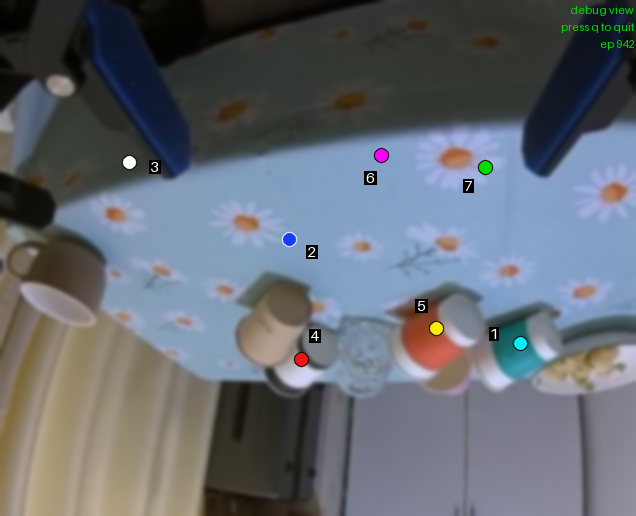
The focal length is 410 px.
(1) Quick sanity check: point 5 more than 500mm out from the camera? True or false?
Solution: false
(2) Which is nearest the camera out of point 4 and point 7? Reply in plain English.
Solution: Going with point 7.
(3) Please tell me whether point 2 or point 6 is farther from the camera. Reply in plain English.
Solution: Point 2, I'd say.
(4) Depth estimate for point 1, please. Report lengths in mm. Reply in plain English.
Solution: That's 408mm.
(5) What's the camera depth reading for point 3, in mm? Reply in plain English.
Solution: It's 346mm away.
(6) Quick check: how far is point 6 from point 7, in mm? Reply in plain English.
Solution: Best guess: 73mm.
